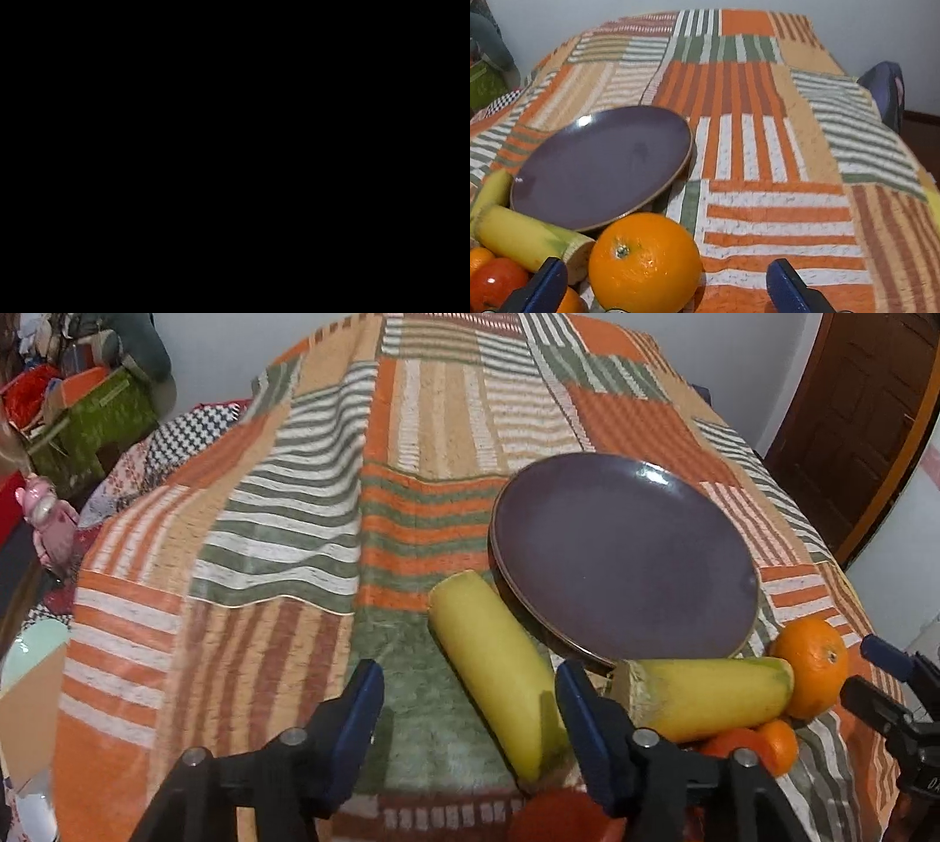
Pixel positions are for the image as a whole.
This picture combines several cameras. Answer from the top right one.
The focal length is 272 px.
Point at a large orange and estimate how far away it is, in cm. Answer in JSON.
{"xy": [644, 266], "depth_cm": 12.5}
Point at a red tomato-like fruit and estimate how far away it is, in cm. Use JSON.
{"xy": [497, 282], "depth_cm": 13.9}
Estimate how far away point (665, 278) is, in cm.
12.4
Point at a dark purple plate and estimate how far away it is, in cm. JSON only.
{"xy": [608, 163], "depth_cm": 26.8}
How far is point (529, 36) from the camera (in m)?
1.230
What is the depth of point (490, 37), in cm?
113.0
